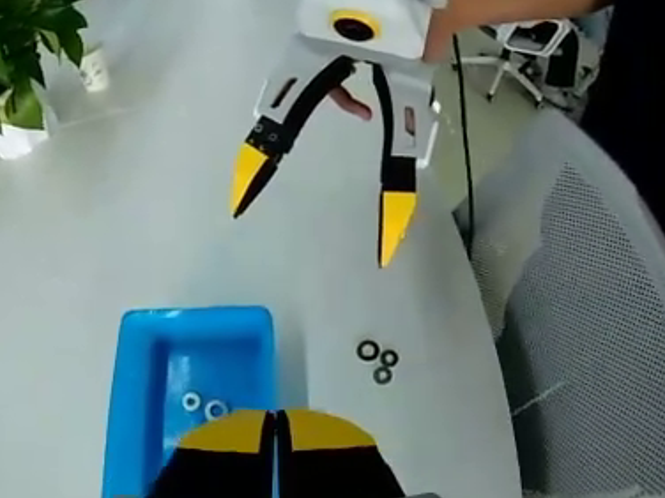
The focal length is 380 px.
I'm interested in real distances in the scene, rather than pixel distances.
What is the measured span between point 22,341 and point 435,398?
0.410m

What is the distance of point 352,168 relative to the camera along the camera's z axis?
1.405 feet

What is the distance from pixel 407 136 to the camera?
8.30 inches

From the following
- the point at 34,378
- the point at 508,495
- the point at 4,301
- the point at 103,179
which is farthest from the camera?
the point at 103,179

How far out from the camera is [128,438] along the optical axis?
8.88 inches

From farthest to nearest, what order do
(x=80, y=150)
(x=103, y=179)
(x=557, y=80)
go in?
(x=557, y=80), (x=80, y=150), (x=103, y=179)

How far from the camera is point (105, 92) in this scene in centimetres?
53.7

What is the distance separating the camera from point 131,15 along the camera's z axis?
0.791 metres

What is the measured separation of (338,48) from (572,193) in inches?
9.29

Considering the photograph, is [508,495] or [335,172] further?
[335,172]

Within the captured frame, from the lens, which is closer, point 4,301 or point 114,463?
point 114,463

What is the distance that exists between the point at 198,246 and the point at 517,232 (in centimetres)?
32.1

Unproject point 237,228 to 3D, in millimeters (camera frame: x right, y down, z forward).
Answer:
(-97, -21, 375)

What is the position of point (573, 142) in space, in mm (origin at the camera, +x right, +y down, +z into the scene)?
(219, -91, 272)

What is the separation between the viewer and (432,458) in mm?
258

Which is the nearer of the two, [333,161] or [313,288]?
[313,288]

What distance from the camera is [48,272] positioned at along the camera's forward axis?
0.331m

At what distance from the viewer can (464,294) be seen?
342 millimetres

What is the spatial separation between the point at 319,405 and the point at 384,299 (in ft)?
0.368

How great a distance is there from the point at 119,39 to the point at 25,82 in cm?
46.0

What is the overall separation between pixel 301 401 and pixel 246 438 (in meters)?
0.210

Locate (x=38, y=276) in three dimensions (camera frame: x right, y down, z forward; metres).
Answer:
(-0.332, 0.034, 0.327)

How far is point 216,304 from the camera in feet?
1.070
